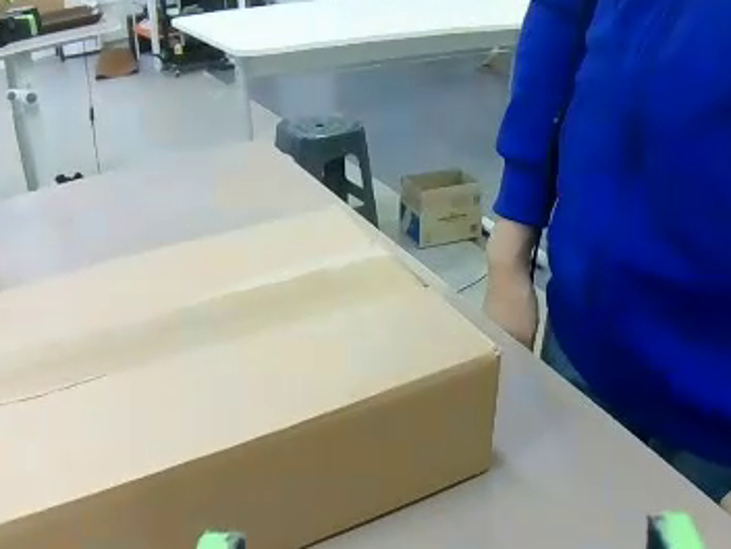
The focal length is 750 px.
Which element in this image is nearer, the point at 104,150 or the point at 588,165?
the point at 588,165

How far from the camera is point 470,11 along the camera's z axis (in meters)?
2.11

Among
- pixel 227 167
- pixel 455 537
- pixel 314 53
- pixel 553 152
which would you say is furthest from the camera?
pixel 314 53

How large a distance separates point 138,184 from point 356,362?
2.060 feet

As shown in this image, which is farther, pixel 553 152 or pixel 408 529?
pixel 553 152

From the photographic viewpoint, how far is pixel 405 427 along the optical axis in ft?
1.45

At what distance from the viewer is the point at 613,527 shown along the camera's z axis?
17.72 inches

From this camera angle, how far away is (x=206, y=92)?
14.474ft

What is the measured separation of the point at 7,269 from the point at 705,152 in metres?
0.72

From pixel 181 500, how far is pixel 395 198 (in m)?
2.53

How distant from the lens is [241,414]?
1.339 ft

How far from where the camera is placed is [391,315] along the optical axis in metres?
0.50

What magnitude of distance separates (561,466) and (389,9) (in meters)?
1.84

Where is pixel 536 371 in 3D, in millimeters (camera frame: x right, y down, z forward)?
(140, 78, 599)

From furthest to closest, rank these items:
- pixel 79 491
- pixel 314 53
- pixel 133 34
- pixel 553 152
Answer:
pixel 133 34 > pixel 314 53 > pixel 553 152 > pixel 79 491

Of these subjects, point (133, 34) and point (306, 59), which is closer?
point (306, 59)

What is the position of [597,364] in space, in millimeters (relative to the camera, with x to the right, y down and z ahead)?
(209, 81, 653)

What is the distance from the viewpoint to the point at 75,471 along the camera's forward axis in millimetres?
368

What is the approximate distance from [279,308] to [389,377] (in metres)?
0.11

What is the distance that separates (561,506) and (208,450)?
23.8cm

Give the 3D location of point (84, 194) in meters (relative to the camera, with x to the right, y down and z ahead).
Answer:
(-0.377, -0.110, 0.958)

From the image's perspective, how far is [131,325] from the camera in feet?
1.61

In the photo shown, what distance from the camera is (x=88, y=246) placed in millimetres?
828
